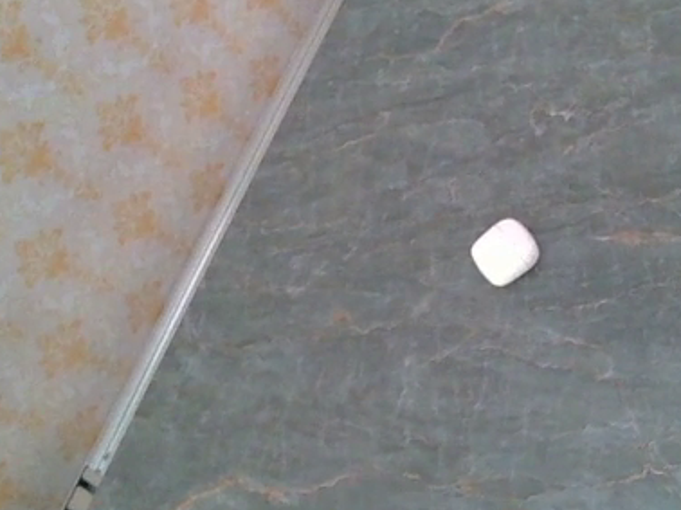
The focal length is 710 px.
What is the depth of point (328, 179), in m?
0.651
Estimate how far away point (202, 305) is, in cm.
65.9
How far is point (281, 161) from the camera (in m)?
0.686
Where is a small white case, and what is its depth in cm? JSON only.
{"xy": [503, 253], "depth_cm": 51.9}
